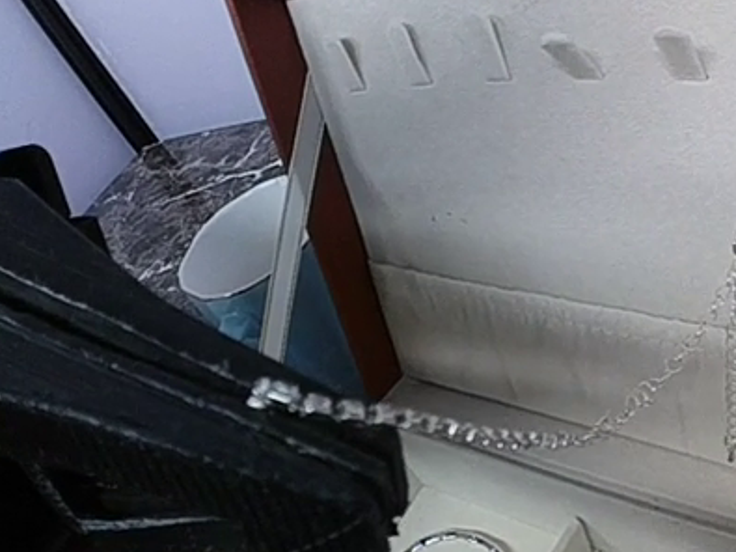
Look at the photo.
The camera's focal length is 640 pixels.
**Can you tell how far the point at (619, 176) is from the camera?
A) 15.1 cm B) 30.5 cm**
A

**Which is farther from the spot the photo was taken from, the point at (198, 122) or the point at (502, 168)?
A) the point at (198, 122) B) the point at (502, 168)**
A

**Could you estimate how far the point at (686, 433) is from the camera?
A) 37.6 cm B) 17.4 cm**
B

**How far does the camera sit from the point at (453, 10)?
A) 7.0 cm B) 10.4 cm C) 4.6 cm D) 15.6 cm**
D

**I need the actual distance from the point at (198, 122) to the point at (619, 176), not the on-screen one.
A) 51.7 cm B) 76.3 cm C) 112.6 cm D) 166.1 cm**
B

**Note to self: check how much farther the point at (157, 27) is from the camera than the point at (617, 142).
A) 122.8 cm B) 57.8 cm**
B

